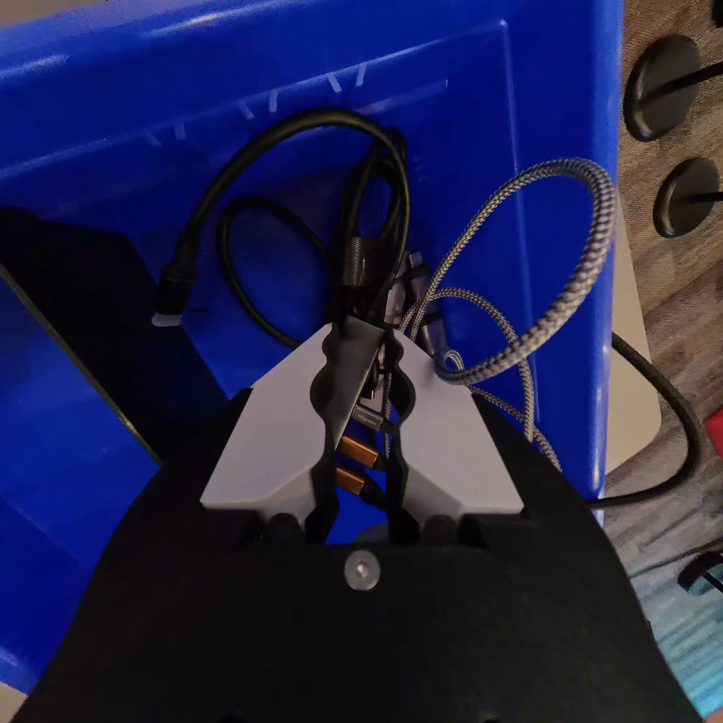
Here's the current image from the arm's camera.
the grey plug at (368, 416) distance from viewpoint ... 15.5cm
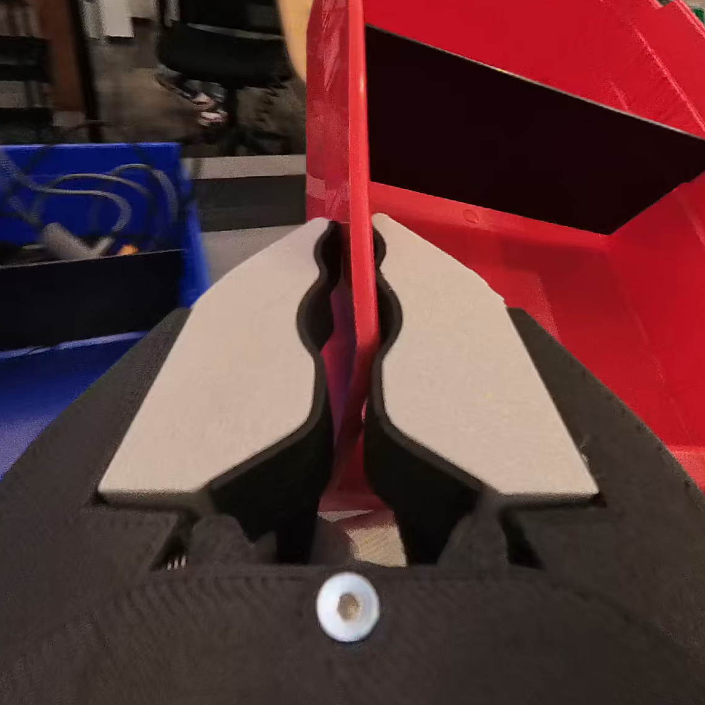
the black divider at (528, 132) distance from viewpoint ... 21.0cm
